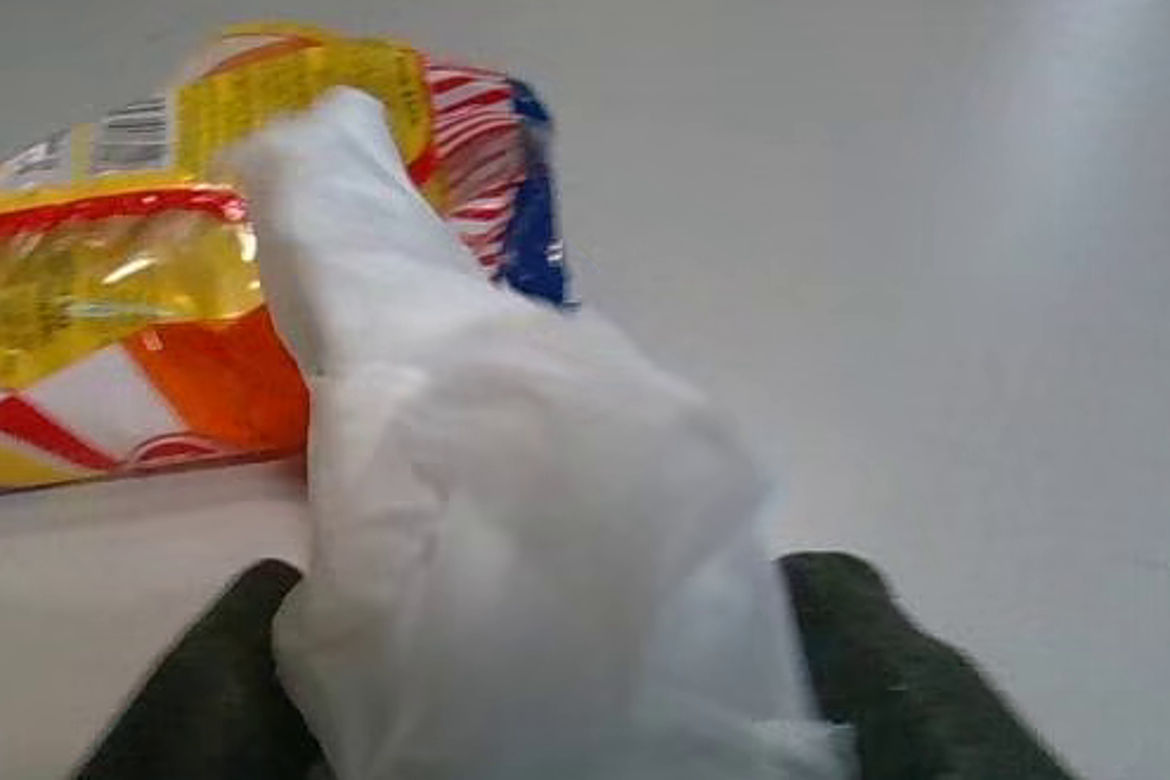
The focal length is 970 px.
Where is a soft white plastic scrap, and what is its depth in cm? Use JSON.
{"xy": [511, 679], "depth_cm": 6.7}
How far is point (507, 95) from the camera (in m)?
0.154
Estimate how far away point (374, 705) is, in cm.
6.9
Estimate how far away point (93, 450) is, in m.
0.140
